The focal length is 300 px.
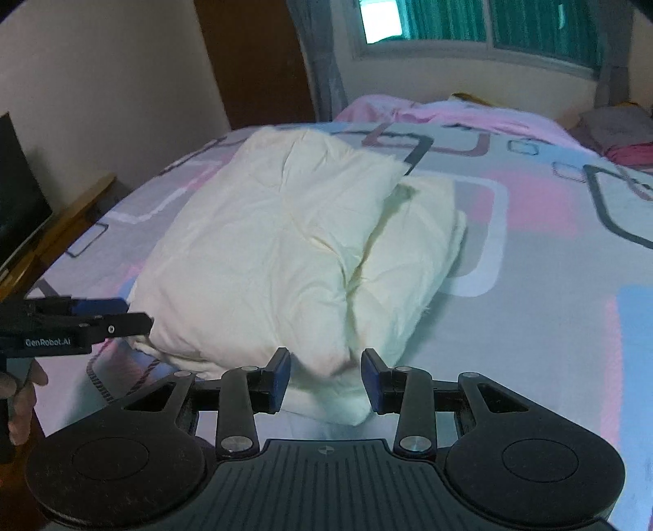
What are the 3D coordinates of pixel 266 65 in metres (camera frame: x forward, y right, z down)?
(1.727, -0.438, -1.528)

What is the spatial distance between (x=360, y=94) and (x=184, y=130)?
4.518 feet

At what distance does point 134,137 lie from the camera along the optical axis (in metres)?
1.650

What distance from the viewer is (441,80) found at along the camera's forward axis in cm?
142.9

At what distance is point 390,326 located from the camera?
0.504ft

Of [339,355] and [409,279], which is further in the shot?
[409,279]

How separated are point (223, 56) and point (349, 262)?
2512 mm

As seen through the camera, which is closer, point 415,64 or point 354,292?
point 354,292

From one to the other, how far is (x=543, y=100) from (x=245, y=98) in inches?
81.87

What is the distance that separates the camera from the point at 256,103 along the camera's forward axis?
1998 mm

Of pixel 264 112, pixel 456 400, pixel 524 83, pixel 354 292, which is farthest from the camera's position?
pixel 264 112

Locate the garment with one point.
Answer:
(265, 244)

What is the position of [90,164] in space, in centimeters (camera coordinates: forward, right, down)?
(143.0, -155.0, -76.7)

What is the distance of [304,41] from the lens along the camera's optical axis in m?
1.463

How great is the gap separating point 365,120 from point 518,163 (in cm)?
81.6

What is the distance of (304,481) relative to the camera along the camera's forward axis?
47 mm

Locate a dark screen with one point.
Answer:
(20,196)

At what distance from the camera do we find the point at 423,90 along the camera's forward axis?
1.514 m

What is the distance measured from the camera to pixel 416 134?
0.491m
